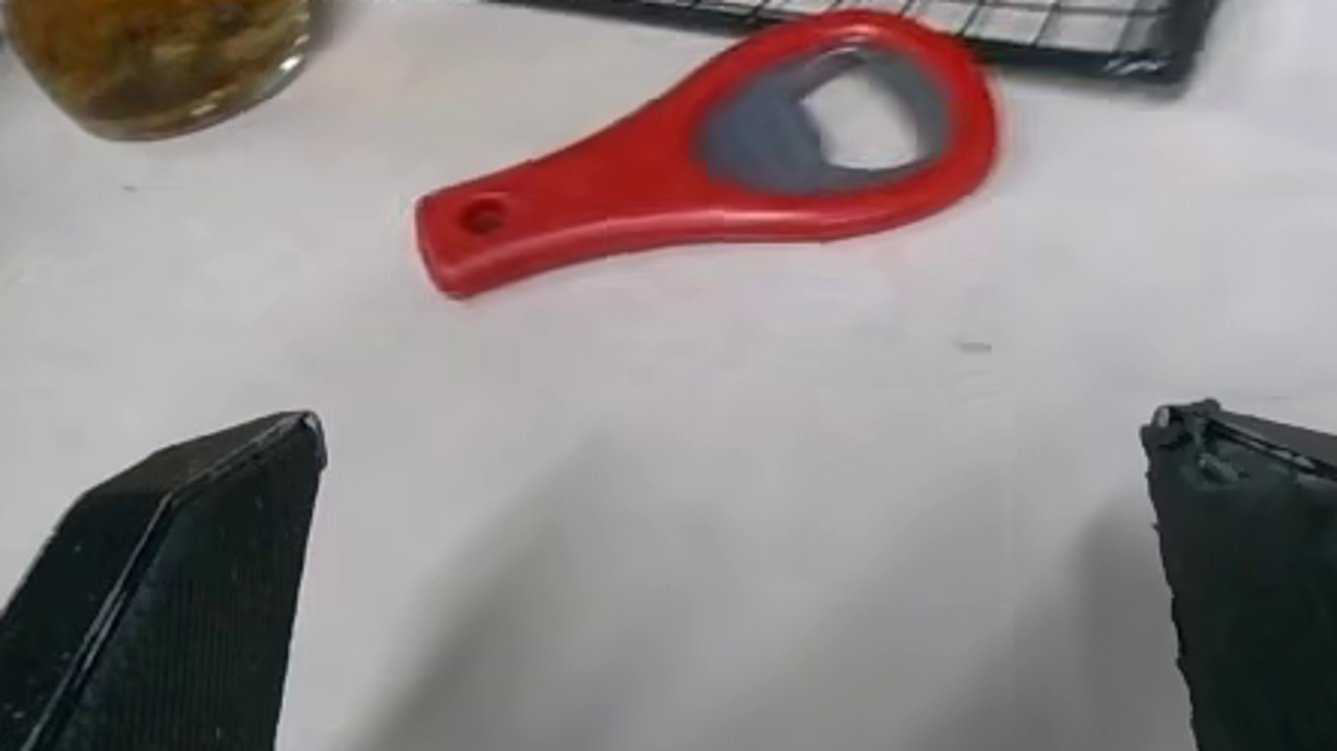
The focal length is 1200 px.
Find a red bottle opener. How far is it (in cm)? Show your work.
Pixel: (719, 160)
Opposite edges: (416, 219), (991, 91)
Apparent size = √((991 - 416)² + (219 - 91)²) = 589 px
Physical size ≈ 9.1 cm
Distance from the camera = focal length · physical size / apparent size = 1200 · 9.1 / 589 = 18.5 cm
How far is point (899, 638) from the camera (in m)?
0.13
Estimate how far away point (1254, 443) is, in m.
0.09
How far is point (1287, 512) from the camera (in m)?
0.08
